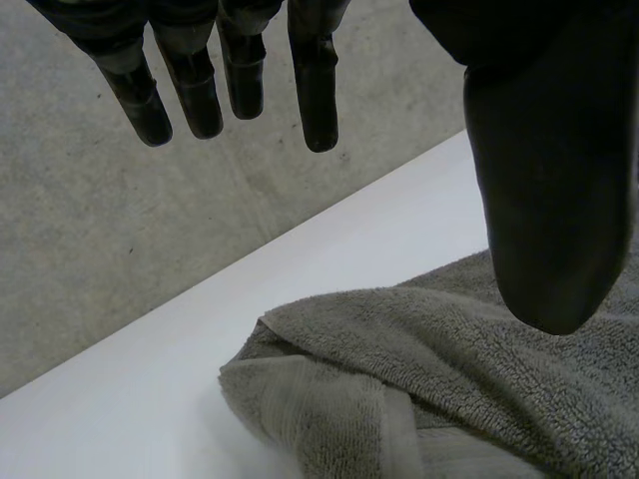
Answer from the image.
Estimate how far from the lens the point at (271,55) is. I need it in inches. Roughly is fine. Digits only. 26
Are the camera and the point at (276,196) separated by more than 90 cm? No.
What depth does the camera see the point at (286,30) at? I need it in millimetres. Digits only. 678
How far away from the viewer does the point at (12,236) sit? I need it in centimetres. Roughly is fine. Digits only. 52
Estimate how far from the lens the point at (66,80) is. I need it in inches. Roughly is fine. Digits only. 21
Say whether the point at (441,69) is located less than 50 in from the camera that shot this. Yes.
